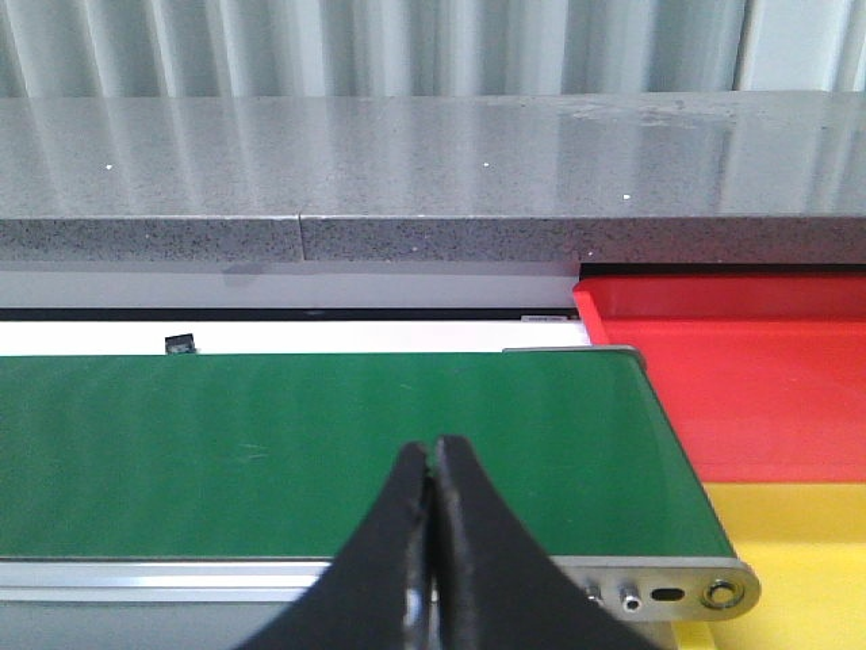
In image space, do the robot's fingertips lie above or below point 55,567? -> Above.
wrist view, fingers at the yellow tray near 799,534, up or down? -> down
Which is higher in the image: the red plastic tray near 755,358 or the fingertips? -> The red plastic tray near 755,358.
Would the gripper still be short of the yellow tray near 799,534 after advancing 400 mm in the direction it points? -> No.
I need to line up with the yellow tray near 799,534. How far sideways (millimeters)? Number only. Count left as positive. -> -179
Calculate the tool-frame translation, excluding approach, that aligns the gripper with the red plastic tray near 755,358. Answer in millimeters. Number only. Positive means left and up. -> -233, -134
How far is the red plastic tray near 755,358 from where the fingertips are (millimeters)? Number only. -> 442
